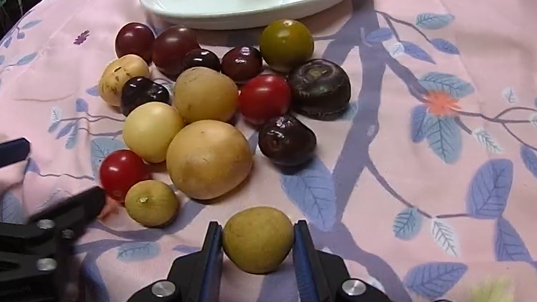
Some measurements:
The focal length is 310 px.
The true width of the dark purple fruit at (287, 141) is 31 mm.
Seen from the camera, the white plate at (220, 2) lies at a depth of 295 mm.
Measured from the camera, the dark purple fruit at (287, 141) is 161 mm away.
